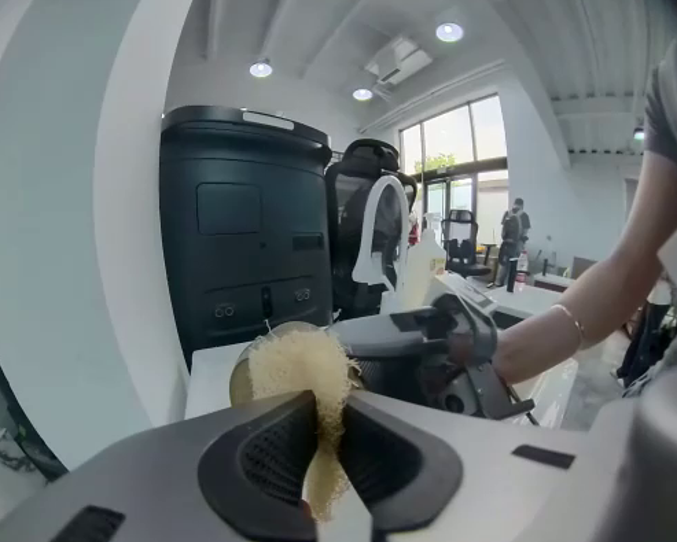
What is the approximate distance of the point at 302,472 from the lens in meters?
0.073

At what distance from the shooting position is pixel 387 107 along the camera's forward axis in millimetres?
5168

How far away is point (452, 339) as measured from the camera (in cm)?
15.7

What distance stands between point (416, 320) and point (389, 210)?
85.6cm

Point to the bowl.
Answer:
[241, 380]

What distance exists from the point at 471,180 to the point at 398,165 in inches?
184.95

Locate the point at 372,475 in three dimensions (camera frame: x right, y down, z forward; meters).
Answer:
(0.016, 0.083, 0.061)

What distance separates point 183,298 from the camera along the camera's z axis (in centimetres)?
40.8

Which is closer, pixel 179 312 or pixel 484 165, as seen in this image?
pixel 179 312

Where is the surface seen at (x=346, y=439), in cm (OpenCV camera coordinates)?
(0.5, 8.0, 8.0)

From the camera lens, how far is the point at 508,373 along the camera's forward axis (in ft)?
0.512

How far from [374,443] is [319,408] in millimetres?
33

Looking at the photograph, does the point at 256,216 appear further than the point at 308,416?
Yes

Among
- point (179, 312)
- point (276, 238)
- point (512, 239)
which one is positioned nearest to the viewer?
point (179, 312)

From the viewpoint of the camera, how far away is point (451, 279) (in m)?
0.209

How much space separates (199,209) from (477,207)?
5321mm

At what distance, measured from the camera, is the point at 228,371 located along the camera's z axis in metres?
0.318

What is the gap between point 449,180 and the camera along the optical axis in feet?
15.472
